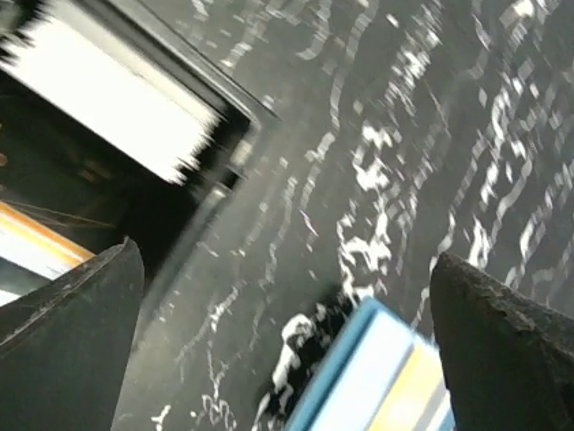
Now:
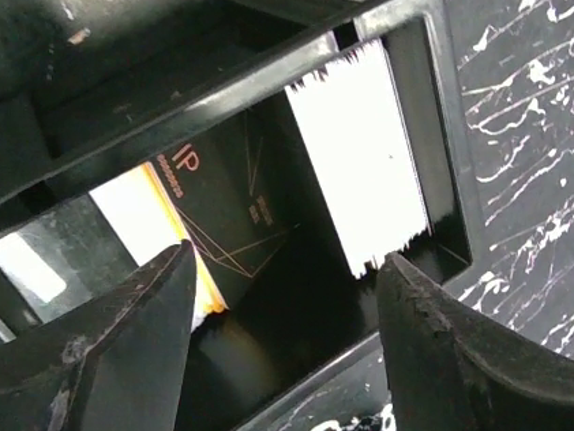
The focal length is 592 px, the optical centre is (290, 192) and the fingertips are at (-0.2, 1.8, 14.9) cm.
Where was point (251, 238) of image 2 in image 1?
[94, 195]
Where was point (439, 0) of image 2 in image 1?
out of view
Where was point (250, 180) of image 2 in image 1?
[69, 152]
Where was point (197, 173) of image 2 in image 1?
[9, 166]
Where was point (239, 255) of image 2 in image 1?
[91, 213]
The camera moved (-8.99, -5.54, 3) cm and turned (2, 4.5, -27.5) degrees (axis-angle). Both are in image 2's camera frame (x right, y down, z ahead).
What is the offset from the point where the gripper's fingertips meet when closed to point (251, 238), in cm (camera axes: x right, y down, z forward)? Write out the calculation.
Match in image 1: (94, 195)
Lens distortion: small
Corrected for the turn = (94, 195) rotated by (-2, -4.5, 27.5) degrees = (60, 111)
Disparity in x = 60 − 251 = -191 px
Pixels from centre = 60 − 290 = -230 px
Depth = (focal length × move right − pixels from centre × move ahead) ÷ disparity = (592 × (-8.99) − (-230) × 3) ÷ (-191) = (-5322.08 − (-690)) ÷ (-191) = -4632.08 ÷ (-191) = 24.3 cm
Right of the camera = (x − centre x) × depth ÷ focal length = (251 − 290) × 24.3 ÷ 592 = -1.6 cm
Down from the camera = (y − centre y) × depth ÷ focal length = (238 − 192) × 24.3 ÷ 592 = 1.9 cm
From the fingertips = (right, down, depth) − fingertips = (-1.6, 1.9, 24.3) − (-0.2, 1.8, 14.9) = (-1.4, 0.1, 9.4) cm
If I closed now, would that point be between the fingertips? no
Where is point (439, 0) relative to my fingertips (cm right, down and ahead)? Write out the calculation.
Match in image 1: out of view, so can't triangulate
Depth by eye ≈ 16.9 cm
Right of the camera = (x − centre x) × depth ÷ focal length = (439 − 290) × 16.9 ÷ 592 = 4.3 cm
Down from the camera = (y − centre y) × depth ÷ focal length = (0 − 192) × 16.9 ÷ 592 = -5.5 cm
From the fingertips = (right, down, depth) − fingertips = (4.3, -5.5, 16.9) − (-0.2, 1.8, 14.9) = (4.5, -7.3, 2.0) cm
If I closed now, would that point be between the fingertips? no
